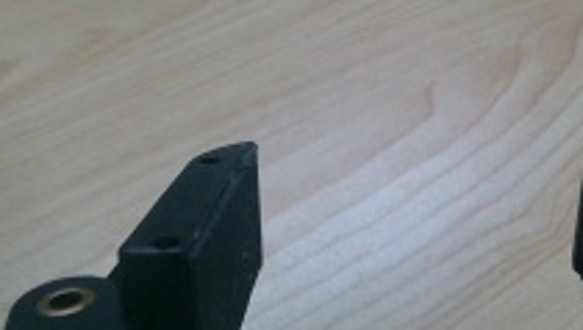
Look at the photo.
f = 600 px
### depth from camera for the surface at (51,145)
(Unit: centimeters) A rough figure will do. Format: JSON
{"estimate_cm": 22}

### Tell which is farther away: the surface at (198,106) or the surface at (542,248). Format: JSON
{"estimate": "surface at (198,106)"}

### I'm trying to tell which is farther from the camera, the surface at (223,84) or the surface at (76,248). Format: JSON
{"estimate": "surface at (223,84)"}

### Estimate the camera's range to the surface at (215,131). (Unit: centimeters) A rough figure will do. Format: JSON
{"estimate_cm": 23}

